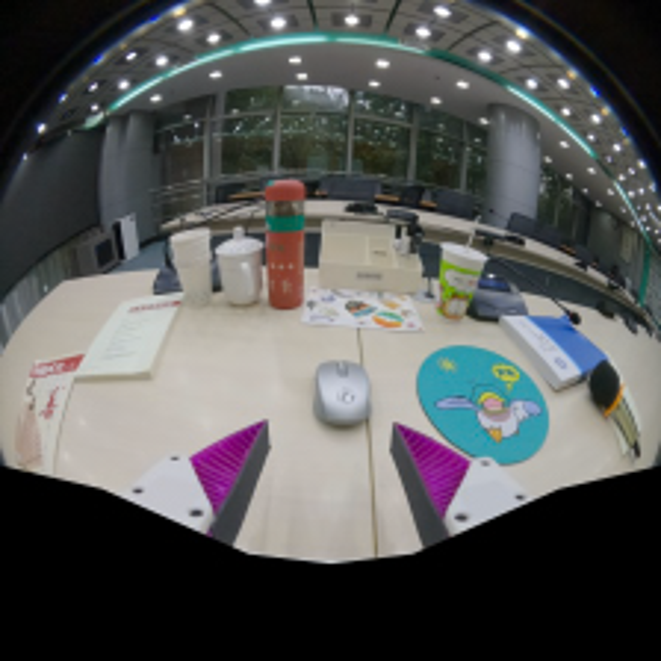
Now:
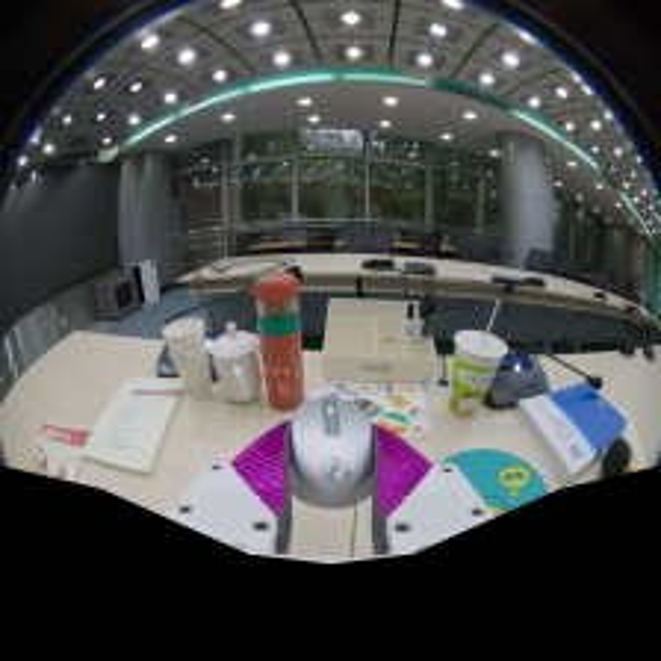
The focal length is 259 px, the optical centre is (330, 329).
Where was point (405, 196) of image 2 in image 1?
[388, 154]
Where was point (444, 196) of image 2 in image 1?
[428, 157]
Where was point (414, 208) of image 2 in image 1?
[396, 166]
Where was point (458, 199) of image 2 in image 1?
[443, 161]
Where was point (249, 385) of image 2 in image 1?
[253, 282]
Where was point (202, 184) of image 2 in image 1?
[182, 140]
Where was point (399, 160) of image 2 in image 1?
[385, 119]
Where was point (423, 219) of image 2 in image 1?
[405, 176]
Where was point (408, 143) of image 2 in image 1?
[396, 103]
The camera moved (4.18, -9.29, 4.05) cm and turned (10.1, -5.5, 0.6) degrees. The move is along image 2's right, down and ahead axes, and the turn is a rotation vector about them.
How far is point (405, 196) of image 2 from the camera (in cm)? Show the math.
Match in image 1: (388, 154)
Lens distortion: too large to triangulate
Depth by eye ~ 454.9 cm
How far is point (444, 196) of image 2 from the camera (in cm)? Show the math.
Match in image 1: (428, 157)
Lens distortion: too large to triangulate
Depth by eye ~ 448.1 cm
